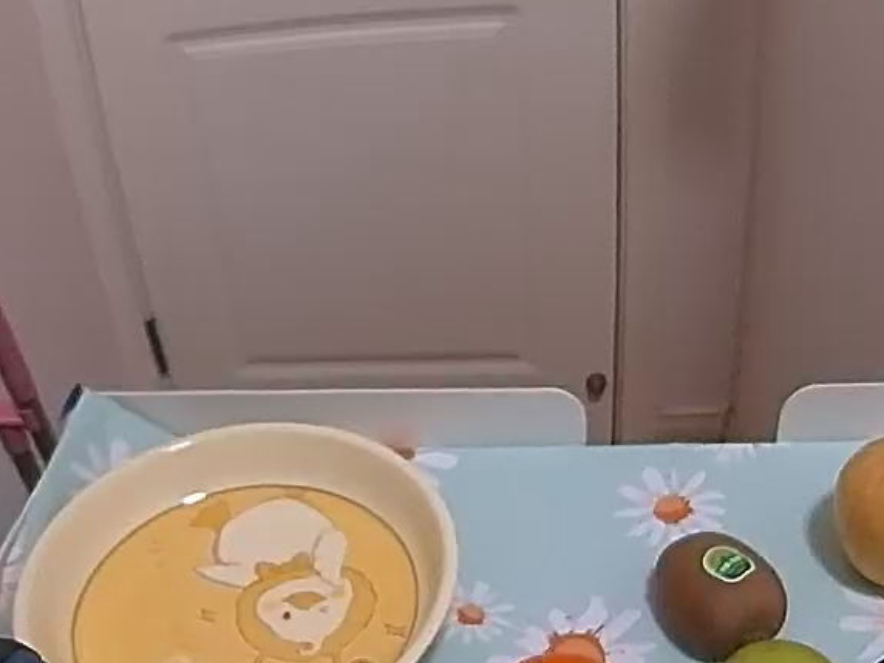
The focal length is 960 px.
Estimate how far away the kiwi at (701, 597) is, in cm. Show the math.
True span ~ 5.2 cm
Opposite edges: (657, 620), (768, 565)
Span in the image = sqrt((768 - 657)**2 + (620 - 565)**2) = 124 px
Distance = focal length * true span / span in the image = 960 * 5.2 / 124 = 40.3 cm
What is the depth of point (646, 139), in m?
1.29
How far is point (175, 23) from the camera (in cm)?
122.7
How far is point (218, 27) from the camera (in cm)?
123.0
